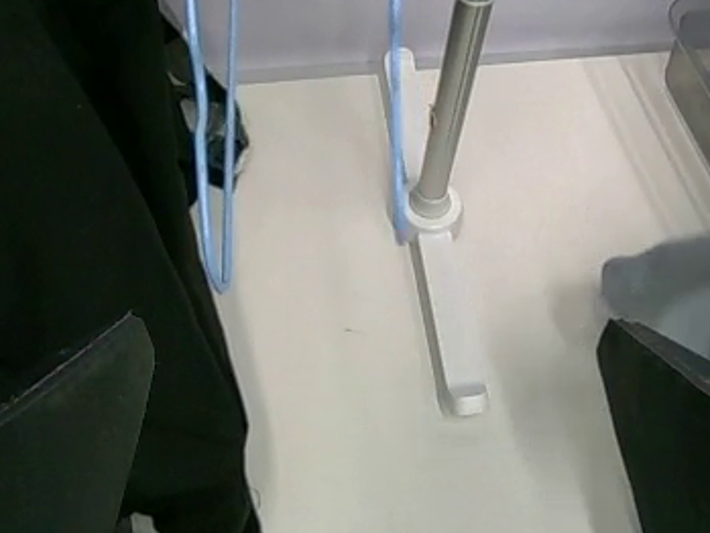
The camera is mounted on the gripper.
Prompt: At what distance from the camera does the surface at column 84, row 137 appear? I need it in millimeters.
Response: About 403 mm.

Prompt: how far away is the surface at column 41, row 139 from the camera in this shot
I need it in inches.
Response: 14.3 in, roughly.

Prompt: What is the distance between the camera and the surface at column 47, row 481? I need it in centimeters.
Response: I'd estimate 10.7 cm.

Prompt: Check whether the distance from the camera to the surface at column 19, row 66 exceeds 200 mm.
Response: yes

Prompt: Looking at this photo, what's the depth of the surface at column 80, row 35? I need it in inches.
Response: Roughly 19.5 in.

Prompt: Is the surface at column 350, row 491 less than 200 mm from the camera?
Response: no

